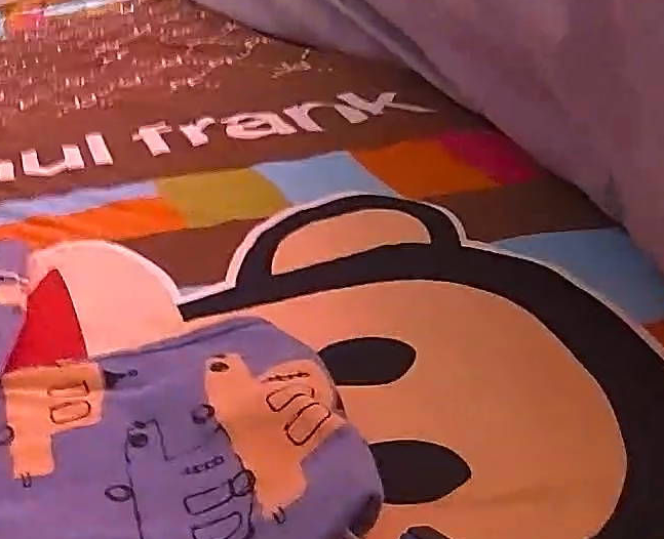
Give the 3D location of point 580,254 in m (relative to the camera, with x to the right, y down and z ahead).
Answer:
(0.126, -0.009, 0.373)

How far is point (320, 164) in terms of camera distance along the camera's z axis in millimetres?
498

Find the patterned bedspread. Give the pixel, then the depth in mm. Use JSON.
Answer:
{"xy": [498, 361], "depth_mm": 308}

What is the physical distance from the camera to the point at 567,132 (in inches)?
14.82

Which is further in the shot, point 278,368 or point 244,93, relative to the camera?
point 244,93

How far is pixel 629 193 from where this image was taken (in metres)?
0.30

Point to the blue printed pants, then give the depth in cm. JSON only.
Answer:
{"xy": [36, 463], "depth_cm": 26.7}

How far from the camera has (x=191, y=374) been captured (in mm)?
301

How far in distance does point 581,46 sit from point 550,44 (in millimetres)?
25

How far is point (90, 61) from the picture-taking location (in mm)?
852

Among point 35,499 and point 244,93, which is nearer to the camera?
point 35,499

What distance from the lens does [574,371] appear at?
0.30 metres

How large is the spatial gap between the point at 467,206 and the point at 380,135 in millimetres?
129

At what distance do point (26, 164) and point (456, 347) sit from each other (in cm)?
39.0

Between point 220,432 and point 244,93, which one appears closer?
point 220,432

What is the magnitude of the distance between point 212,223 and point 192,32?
54.8 cm

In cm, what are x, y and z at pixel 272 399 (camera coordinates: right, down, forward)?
(-2.1, 4.5, 26.8)

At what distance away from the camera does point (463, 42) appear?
1.502 ft

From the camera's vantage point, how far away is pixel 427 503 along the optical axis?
242 mm
